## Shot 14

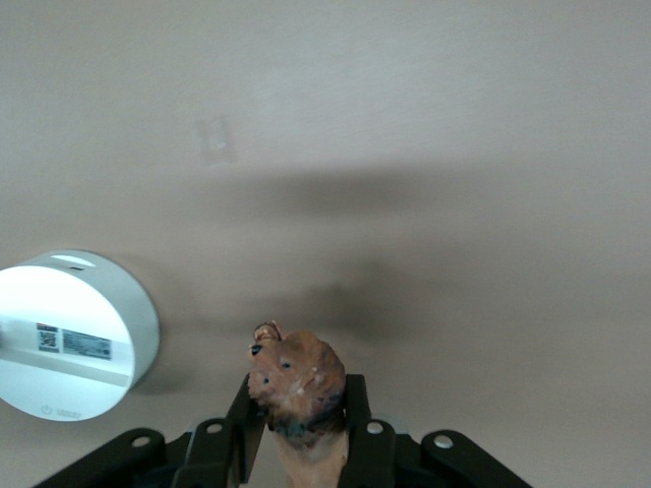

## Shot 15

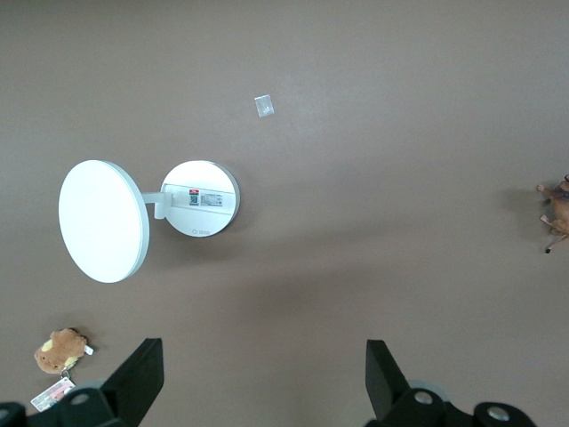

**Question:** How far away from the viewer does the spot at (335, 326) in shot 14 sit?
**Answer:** 28.6 cm

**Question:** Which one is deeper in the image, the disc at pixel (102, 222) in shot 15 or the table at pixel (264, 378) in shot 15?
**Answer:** the table

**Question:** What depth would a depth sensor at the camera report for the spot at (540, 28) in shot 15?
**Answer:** 50.4 cm

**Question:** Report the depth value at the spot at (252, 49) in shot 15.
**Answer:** 52.1 cm

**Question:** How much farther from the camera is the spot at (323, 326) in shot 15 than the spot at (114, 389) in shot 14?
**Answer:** 31.3 cm

